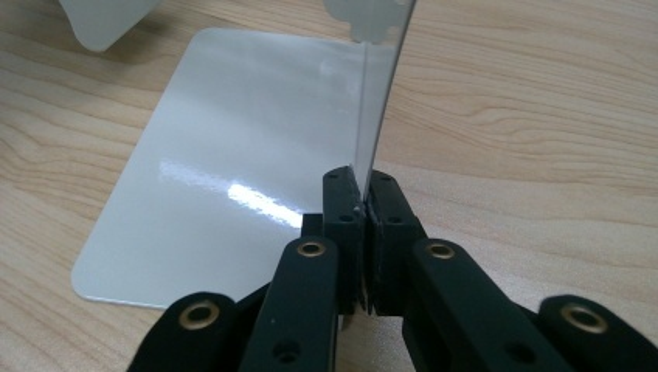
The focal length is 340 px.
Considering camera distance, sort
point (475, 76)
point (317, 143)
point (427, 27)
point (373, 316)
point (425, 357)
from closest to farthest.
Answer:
point (425, 357) → point (373, 316) → point (317, 143) → point (475, 76) → point (427, 27)

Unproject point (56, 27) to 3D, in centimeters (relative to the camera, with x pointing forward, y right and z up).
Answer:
(17.3, -14.0, 8.3)

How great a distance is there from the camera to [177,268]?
108 mm

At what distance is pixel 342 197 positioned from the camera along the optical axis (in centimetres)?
8.8

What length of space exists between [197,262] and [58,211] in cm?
5.6

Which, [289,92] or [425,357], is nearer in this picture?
[425,357]

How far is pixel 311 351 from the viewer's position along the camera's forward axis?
4.7 centimetres

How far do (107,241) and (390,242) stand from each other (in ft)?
0.31

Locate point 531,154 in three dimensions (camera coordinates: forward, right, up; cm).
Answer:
(13.7, 8.3, 1.3)

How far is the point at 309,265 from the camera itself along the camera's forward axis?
6.7cm

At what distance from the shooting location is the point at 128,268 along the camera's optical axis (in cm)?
10.7

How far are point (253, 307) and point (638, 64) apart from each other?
219 millimetres

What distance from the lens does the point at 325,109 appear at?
14.5cm

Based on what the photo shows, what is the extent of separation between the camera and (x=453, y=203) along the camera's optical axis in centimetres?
12.3

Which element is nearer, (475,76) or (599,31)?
(475,76)

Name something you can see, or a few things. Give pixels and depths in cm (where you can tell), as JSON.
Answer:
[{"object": "flat white panel", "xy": [235, 155], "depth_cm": 13.1}, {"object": "upright panel", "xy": [387, 70]}]

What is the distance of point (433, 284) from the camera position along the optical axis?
61mm

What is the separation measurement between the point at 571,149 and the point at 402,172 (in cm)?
7.4
